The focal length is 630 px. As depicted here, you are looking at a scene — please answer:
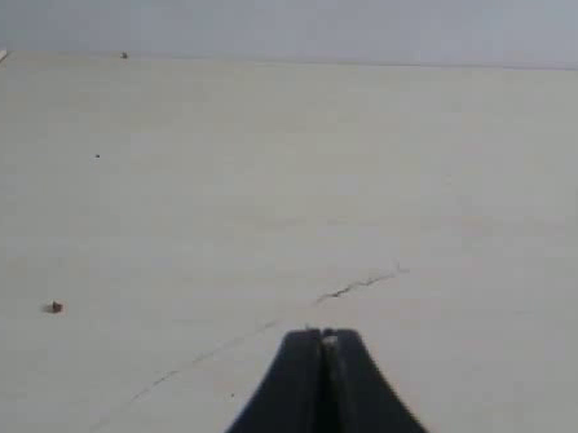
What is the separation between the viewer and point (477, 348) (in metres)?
0.350

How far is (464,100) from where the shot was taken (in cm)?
59.3

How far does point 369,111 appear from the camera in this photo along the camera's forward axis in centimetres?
57.5

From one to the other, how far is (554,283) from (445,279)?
6.7 centimetres

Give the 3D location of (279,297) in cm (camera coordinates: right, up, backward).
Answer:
(-0.5, -4.9, -38.4)

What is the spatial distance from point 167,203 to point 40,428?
18.7cm

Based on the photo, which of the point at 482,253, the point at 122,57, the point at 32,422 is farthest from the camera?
the point at 122,57

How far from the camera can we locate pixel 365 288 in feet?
1.275

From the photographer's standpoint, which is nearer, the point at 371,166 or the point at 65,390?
the point at 65,390

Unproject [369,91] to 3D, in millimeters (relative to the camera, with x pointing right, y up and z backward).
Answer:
(77, 121, -609)

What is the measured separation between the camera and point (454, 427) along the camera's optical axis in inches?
12.22

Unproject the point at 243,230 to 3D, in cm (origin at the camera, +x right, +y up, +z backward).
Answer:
(-3.1, -1.0, -43.7)

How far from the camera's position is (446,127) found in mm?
550

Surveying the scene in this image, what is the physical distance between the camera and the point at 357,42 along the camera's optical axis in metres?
0.644

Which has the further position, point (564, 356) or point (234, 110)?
point (234, 110)

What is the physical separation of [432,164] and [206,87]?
242 millimetres

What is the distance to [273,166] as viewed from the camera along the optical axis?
0.503 m

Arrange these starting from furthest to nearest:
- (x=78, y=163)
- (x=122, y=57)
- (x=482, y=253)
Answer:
(x=122, y=57) → (x=78, y=163) → (x=482, y=253)

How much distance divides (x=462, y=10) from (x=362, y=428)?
600mm

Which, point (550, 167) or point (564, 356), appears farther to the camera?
point (550, 167)

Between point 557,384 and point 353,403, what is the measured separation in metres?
0.281

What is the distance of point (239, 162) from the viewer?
0.509 meters

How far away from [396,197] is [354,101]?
0.157 meters
